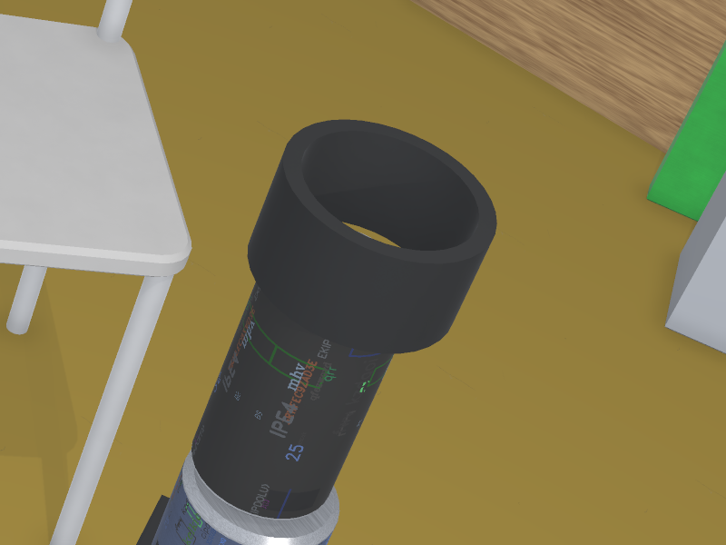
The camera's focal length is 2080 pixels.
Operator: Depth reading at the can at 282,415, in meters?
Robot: 0.877 m
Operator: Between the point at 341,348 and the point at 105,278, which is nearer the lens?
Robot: the point at 341,348
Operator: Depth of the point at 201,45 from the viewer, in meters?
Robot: 3.359 m
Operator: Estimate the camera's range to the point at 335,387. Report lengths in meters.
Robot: 0.867 m
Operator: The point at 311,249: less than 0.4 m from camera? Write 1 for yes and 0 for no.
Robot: 0
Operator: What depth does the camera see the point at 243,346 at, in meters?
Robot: 0.879 m
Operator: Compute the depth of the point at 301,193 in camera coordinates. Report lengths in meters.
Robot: 0.814 m
